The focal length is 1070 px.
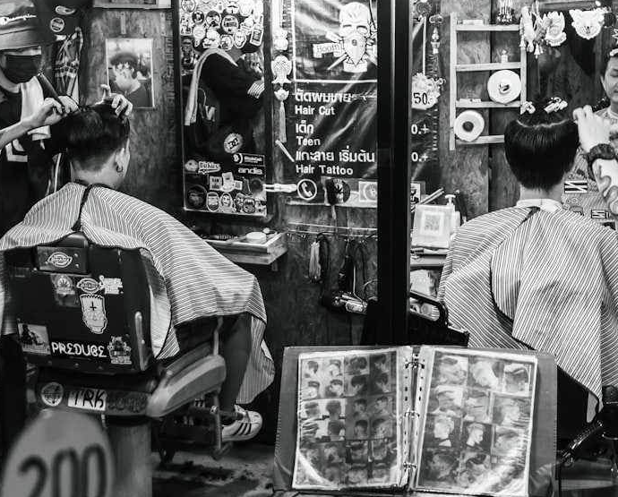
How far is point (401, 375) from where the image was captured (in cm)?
234

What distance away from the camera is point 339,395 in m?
2.35

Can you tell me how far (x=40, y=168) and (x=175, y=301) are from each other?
1.29 m

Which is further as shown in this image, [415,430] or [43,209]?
[43,209]

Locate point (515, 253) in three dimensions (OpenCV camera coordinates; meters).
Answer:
(0.61, 0.02, 3.15)

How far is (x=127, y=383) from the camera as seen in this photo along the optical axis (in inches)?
146

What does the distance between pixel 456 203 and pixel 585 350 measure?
62.3 inches

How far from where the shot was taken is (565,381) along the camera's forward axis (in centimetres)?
311

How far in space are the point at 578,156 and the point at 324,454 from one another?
2398 mm

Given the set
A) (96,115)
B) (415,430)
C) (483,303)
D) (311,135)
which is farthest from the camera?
(311,135)

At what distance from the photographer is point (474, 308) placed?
3.14m

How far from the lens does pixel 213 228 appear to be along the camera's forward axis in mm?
4948

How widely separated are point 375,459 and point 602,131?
1322 mm

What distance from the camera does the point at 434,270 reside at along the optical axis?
437 cm

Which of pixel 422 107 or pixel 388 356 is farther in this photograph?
pixel 422 107

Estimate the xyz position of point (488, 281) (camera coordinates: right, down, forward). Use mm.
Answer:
(529, 97, 3150)

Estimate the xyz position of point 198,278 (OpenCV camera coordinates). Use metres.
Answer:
(-0.40, 0.11, 3.92)

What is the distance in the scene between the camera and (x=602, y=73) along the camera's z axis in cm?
418

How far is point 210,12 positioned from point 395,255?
2836 millimetres

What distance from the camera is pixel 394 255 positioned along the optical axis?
2254 millimetres

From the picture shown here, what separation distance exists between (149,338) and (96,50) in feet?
6.46

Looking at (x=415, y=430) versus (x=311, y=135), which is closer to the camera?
(x=415, y=430)

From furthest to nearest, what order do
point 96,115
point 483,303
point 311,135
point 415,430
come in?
1. point 311,135
2. point 96,115
3. point 483,303
4. point 415,430
